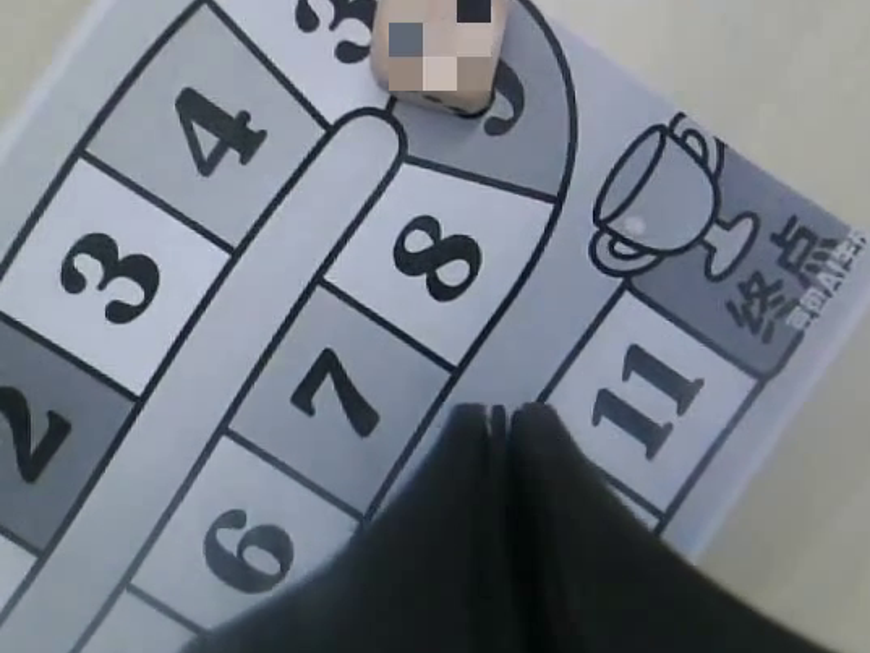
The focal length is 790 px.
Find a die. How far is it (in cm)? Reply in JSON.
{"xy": [433, 36], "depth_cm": 18.3}
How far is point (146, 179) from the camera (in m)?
0.206
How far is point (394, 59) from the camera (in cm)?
18.4
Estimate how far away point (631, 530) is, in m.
0.083
